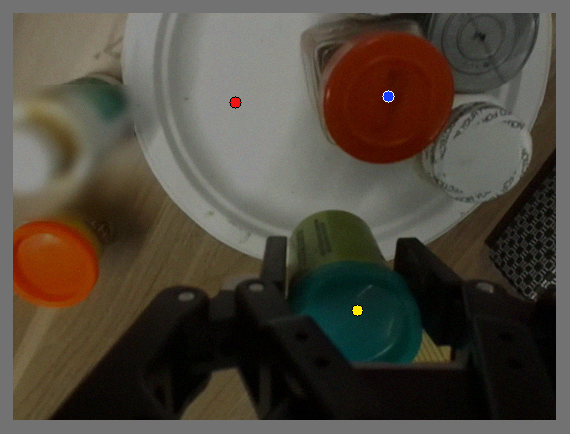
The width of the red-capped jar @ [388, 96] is 0.043 metres.
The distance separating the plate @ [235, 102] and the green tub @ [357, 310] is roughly 0.150 metres.
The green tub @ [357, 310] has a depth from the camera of 0.146 metres.
